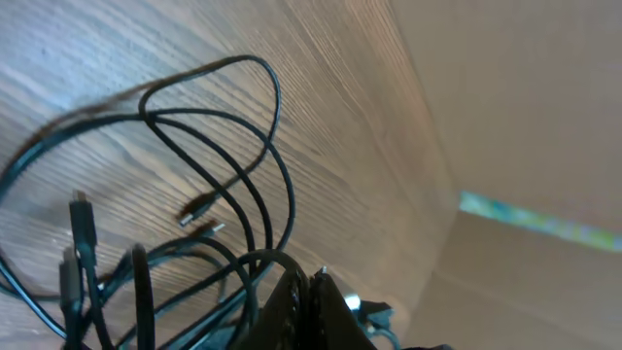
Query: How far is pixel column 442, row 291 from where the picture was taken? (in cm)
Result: Its depth is about 90.5 cm.
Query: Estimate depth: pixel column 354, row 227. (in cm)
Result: About 55.5 cm.
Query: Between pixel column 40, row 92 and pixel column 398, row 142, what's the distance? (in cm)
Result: 52.3 cm
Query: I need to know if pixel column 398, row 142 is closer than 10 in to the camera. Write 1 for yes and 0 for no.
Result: 0
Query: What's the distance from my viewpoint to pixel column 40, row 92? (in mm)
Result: The camera is 213 mm from pixel column 40, row 92.
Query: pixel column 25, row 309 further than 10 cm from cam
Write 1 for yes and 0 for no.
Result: 1
